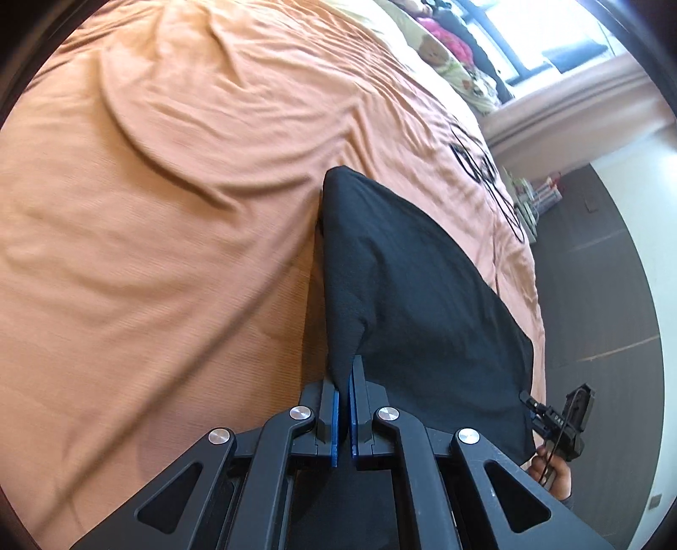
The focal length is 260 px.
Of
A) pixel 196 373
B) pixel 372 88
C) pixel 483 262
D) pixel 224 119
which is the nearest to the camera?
pixel 196 373

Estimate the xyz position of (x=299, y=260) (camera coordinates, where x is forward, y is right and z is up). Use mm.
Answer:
(190, -30, 24)

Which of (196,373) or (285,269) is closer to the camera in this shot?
(196,373)

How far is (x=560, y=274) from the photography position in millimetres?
1194

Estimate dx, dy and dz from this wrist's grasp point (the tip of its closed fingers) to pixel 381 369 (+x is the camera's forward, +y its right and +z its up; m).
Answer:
(0.041, 0.028, -0.017)

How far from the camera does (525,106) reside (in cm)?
87.5

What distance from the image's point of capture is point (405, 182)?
33.1cm

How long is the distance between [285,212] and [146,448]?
188 millimetres

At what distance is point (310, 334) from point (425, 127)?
1.433 ft

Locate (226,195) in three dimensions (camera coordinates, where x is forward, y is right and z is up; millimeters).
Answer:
(161, -80, 68)

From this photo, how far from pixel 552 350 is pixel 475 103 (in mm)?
1507

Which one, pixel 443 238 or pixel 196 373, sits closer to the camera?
pixel 196 373

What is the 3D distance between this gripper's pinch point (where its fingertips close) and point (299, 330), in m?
0.054

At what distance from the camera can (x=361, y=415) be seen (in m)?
0.080

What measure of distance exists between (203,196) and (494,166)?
995mm

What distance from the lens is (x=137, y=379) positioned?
0.325ft

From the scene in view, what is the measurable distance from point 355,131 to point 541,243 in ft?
5.593

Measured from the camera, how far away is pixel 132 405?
0.094m

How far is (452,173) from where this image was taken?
436 millimetres

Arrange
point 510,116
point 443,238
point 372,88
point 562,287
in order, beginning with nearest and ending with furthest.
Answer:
point 443,238 → point 372,88 → point 510,116 → point 562,287

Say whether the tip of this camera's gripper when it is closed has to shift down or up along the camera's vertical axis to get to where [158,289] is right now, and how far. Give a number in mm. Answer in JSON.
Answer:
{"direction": "up", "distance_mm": 37}

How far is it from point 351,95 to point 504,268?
1.542 ft

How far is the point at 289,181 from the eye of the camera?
8.01 inches

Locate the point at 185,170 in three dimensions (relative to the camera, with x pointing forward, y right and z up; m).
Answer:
(0.141, -0.106, 0.084)

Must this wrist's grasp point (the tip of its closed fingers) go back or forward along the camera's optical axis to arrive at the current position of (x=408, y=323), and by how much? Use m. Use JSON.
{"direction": "forward", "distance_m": 0.052}

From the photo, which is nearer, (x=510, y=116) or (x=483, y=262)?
(x=483, y=262)

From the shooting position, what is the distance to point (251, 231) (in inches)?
6.65
